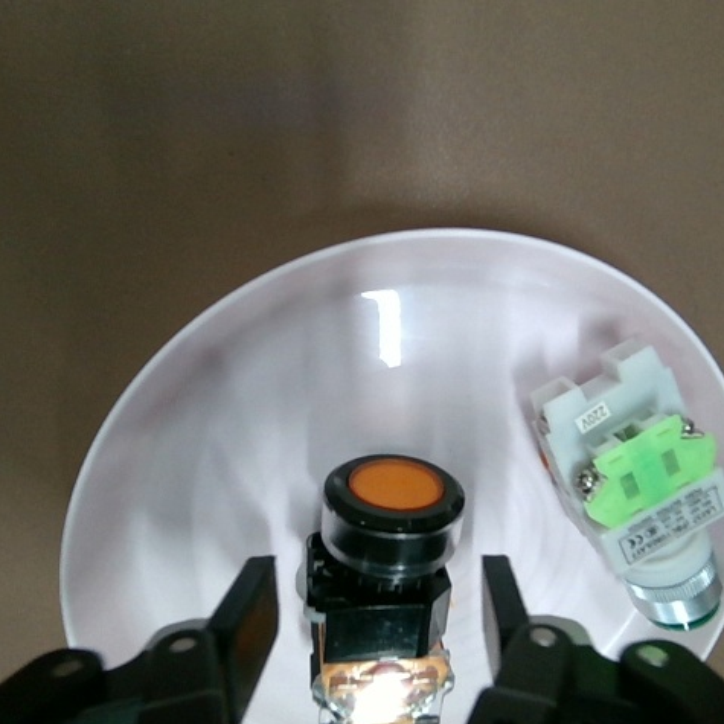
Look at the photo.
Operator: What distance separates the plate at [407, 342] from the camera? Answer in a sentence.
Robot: I'd estimate 0.151 meters.
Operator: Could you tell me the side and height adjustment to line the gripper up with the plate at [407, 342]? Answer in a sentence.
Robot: Move 0.009 meters to the right and 0.067 meters up to align with the plate at [407, 342].
